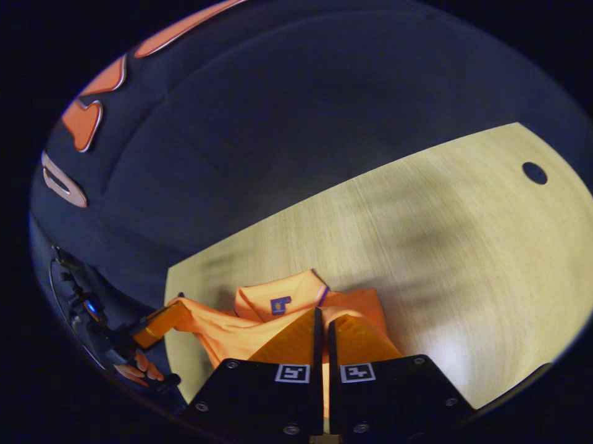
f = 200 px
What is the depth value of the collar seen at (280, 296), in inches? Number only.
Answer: 10.4
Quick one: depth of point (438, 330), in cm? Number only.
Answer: 13.8
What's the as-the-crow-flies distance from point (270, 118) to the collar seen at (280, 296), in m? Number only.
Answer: 0.267
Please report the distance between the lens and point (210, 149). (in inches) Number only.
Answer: 9.1
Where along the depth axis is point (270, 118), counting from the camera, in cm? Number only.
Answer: 20.9
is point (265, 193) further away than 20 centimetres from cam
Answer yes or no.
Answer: Yes
